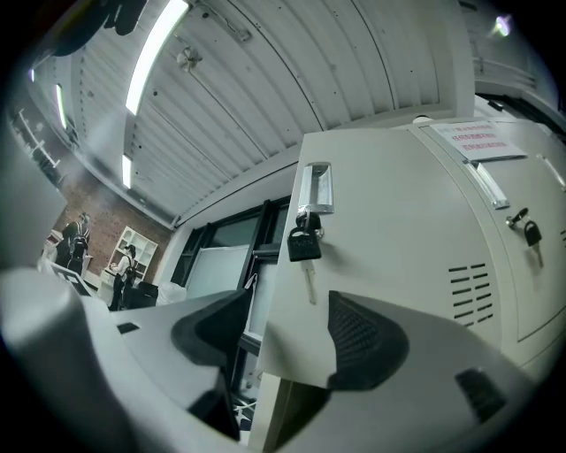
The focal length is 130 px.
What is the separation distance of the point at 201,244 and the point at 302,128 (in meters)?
2.665

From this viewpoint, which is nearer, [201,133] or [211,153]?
[201,133]

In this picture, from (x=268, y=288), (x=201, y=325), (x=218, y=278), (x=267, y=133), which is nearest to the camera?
(x=201, y=325)

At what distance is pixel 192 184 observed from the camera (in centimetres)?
212.2

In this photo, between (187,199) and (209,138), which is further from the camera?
(187,199)

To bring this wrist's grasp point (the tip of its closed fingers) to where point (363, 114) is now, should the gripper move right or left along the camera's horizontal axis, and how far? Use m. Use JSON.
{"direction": "right", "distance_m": 0.715}

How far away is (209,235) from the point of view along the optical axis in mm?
2542

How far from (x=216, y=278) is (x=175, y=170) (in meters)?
1.956

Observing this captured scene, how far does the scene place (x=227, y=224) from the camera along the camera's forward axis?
2.364m

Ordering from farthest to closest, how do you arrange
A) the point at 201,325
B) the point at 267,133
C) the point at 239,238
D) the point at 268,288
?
the point at 239,238, the point at 267,133, the point at 268,288, the point at 201,325

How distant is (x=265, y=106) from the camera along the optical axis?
1.009 m

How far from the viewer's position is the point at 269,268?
1240 mm

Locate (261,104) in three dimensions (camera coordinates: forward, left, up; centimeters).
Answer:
(99.5, 23.2, 115.0)

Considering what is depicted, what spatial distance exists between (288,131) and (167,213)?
13.813 ft

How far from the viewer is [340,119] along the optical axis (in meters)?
1.011

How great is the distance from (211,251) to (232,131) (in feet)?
6.016

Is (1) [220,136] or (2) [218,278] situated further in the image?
(2) [218,278]

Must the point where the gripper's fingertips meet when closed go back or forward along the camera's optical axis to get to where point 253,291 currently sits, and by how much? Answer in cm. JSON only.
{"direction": "forward", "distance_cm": 106.2}

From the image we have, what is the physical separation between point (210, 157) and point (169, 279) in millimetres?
2876

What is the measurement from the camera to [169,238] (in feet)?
10.819

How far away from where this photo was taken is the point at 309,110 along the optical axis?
0.992 meters

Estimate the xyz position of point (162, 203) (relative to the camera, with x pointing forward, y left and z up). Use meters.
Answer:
(2.871, 3.399, 0.640)

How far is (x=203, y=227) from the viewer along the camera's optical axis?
9.508 ft

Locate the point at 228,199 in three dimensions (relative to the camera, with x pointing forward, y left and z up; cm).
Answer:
(189.1, 85.8, 40.2)

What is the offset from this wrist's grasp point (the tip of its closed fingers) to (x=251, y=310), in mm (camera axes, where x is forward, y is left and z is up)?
(976, 306, -722)

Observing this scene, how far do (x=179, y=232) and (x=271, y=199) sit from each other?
300.9 cm

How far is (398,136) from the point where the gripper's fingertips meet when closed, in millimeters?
395
